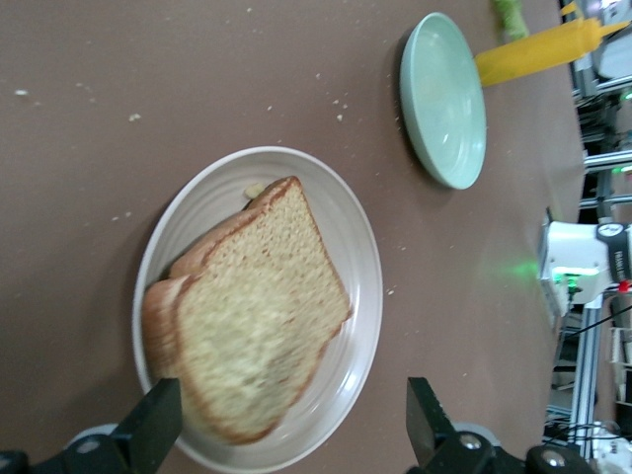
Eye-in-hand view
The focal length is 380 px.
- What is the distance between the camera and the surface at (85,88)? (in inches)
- 7.2 in
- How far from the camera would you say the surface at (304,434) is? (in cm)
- 25.8 cm
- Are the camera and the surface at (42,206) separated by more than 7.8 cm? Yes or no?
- Yes
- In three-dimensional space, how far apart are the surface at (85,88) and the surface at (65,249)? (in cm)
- 7.8 cm
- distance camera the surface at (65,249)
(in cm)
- 17.4 cm
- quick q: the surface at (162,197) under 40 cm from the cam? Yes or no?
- Yes
